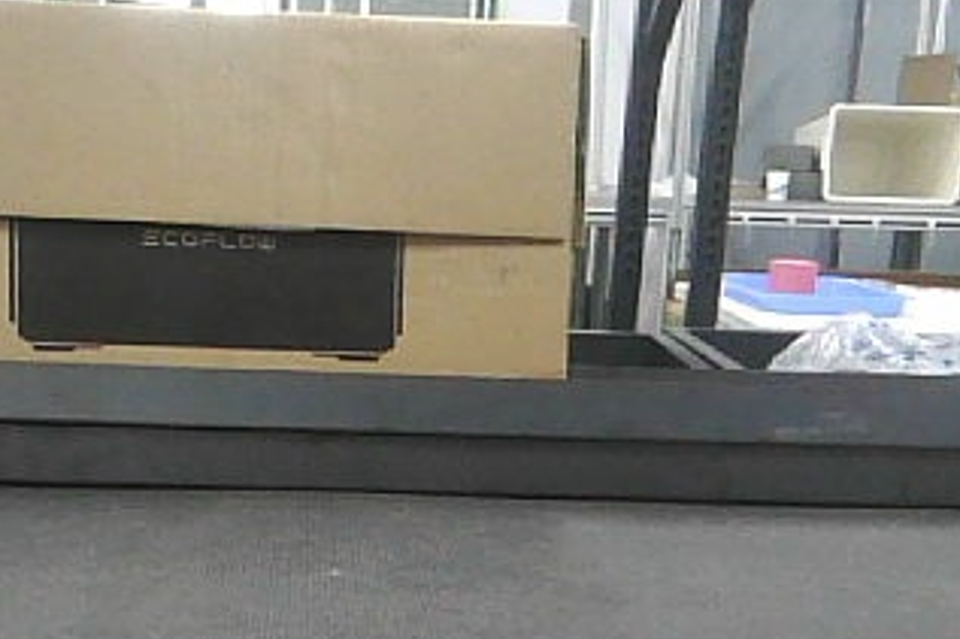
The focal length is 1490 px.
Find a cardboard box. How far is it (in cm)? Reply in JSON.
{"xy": [134, 186], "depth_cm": 88.4}
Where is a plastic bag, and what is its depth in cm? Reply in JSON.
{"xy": [867, 346], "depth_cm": 159.2}
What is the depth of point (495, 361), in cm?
91.7
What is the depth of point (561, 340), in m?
0.929
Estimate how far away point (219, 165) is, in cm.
88.3
